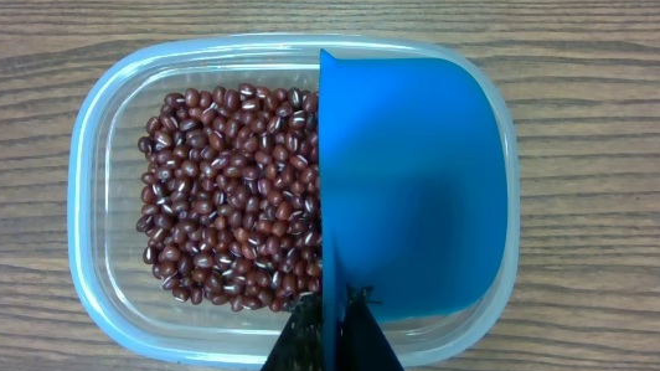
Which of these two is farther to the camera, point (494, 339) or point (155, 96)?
point (494, 339)

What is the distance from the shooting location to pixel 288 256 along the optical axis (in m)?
0.16

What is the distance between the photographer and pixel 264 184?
16.4 cm

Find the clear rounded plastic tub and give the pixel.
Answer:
(89,199)

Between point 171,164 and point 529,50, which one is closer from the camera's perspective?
point 171,164

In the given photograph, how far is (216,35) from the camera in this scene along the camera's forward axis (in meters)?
0.22

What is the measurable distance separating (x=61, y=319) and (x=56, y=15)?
166 millimetres

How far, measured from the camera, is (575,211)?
208 mm

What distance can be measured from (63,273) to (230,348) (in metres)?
0.13

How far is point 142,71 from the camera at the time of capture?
0.14 metres

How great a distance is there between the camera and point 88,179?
0.15 metres

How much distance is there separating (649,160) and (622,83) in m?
0.04

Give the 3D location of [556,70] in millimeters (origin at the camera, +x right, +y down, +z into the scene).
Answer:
(120, -61, 206)

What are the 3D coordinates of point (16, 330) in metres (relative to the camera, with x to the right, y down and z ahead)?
(-0.170, 0.079, 0.226)

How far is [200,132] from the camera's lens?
0.17 meters

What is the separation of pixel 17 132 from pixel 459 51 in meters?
0.24

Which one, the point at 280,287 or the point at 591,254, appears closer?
the point at 280,287

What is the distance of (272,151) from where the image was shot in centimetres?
16.5

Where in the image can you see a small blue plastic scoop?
(408,185)
